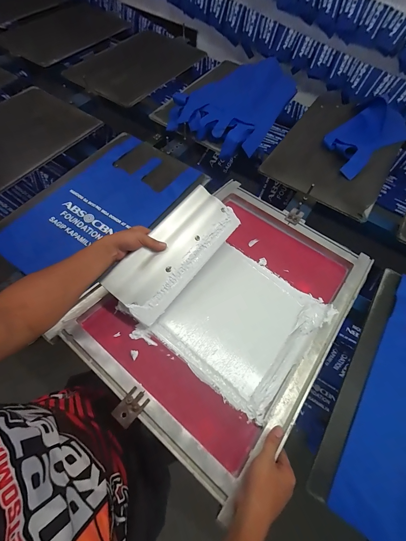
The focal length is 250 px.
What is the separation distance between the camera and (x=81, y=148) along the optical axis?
1382mm

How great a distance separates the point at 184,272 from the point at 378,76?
2.21 metres

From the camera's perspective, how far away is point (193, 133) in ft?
3.08

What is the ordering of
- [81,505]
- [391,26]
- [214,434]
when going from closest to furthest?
1. [81,505]
2. [214,434]
3. [391,26]

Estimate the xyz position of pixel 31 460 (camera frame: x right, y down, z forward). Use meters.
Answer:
(-0.160, 0.177, 0.228)

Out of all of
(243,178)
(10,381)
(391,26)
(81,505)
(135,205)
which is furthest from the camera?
(391,26)

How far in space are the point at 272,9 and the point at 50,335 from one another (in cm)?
253.3

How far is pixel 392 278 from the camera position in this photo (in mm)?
703

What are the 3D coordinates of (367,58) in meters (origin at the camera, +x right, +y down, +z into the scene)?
(1.132, -1.467, 1.691)

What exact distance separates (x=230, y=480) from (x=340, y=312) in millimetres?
405

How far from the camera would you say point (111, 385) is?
17.47 inches

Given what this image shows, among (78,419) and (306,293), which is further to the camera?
(306,293)

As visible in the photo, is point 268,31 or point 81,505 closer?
point 81,505

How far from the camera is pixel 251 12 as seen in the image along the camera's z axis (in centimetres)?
186.1

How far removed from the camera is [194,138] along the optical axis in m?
0.94

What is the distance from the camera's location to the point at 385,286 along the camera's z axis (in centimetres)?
69.2

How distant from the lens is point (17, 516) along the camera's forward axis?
0.19m

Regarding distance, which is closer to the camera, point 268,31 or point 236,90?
point 236,90

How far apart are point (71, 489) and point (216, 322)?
35.2 centimetres

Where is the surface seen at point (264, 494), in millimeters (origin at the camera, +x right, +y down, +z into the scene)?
(86, 311, 340)

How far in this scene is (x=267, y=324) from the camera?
0.56m

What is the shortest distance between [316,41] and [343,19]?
7.98 inches

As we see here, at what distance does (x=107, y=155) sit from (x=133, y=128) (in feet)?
2.39
